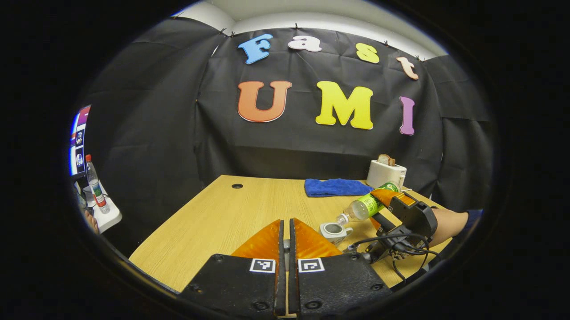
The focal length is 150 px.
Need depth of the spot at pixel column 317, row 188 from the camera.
around 58.7 cm
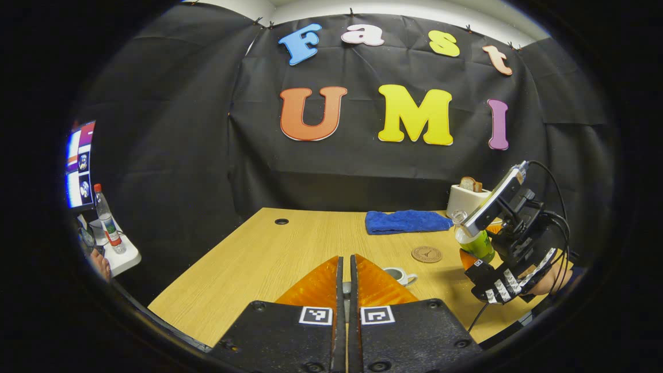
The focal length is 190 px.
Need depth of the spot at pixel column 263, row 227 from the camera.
around 59.7 cm
